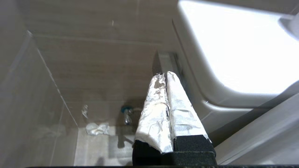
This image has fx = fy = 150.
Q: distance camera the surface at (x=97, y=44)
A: 398 mm
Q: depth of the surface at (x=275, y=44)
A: 199 mm
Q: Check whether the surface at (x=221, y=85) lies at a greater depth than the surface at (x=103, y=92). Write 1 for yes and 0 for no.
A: 0
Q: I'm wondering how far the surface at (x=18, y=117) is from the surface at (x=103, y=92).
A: 273 mm
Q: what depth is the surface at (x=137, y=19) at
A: 362 mm
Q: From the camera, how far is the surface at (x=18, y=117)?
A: 315 mm
